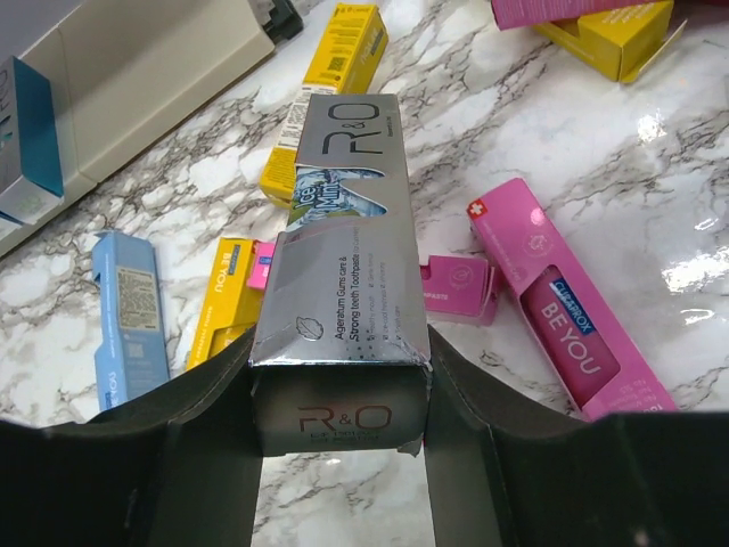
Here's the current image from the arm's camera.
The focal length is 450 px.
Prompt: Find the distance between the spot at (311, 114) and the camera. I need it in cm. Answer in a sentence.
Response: The distance from the camera to the spot at (311, 114) is 22.7 cm.

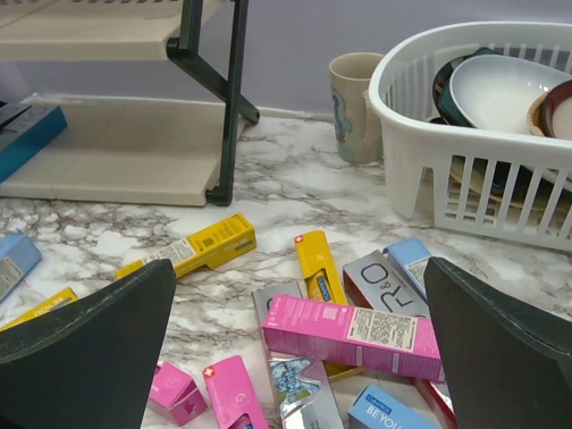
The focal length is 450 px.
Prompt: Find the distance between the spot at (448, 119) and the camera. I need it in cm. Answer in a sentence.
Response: The distance from the camera to the spot at (448, 119) is 52.8 cm.

